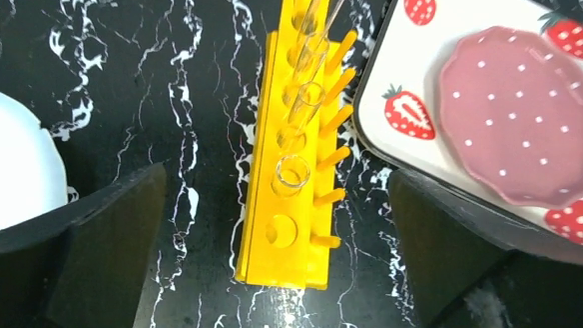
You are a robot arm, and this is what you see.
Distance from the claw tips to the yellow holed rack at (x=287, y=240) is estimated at 12.0 cm.
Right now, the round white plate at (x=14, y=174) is 26.0 cm from the gripper tips.
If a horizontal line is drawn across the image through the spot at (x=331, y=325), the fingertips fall above it.
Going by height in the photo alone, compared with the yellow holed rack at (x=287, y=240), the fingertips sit higher.
